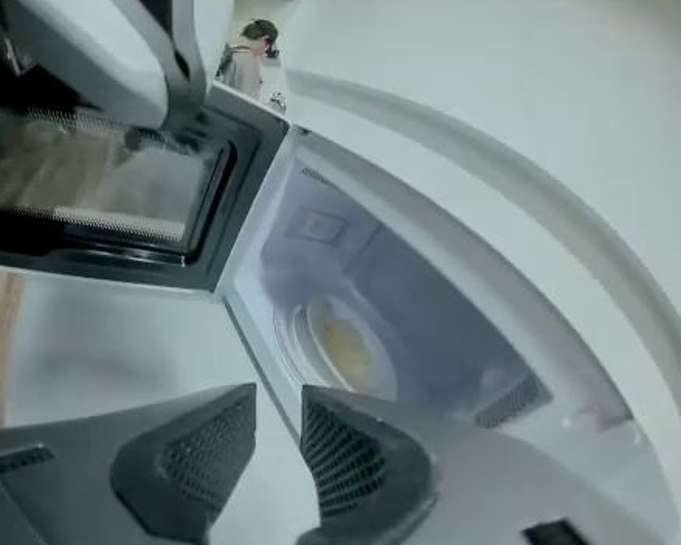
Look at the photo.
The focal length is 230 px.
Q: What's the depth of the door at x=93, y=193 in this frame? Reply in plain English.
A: The z-distance from the camera to the door at x=93, y=193 is 14.3 cm.
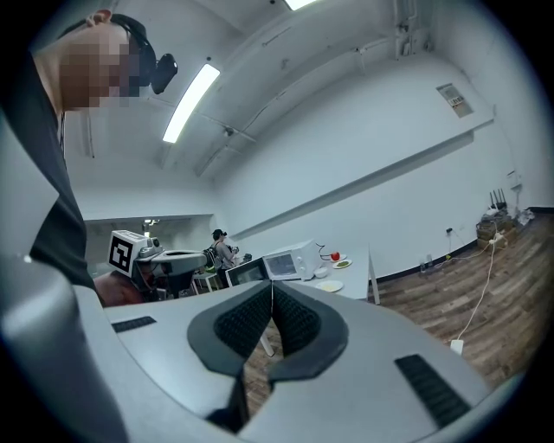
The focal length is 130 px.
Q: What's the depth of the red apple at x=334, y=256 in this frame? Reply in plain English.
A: The z-distance from the camera to the red apple at x=334, y=256 is 107.8 cm.
